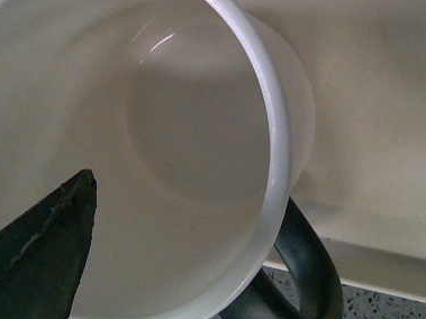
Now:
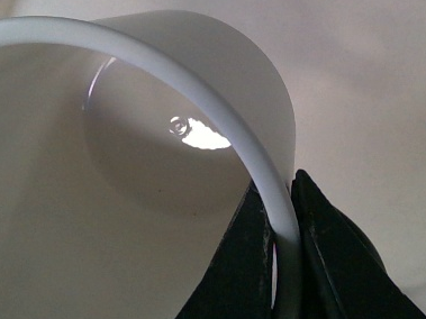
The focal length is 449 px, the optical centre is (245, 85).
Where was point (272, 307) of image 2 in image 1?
moved
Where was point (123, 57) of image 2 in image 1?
moved
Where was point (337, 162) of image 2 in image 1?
[381, 116]
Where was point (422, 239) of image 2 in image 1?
out of view
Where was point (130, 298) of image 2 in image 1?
out of view
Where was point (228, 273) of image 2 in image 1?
on the gripper
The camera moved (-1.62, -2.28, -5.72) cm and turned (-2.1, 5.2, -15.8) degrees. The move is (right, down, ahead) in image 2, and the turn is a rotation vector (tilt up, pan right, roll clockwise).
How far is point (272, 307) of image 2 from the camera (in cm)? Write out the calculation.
Match in image 1: it moved, so can't triangulate
Estimated depth ≈ 7.7 cm
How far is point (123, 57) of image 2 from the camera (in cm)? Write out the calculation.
Match in image 1: it moved, so can't triangulate
Estimated depth ≈ 7.4 cm
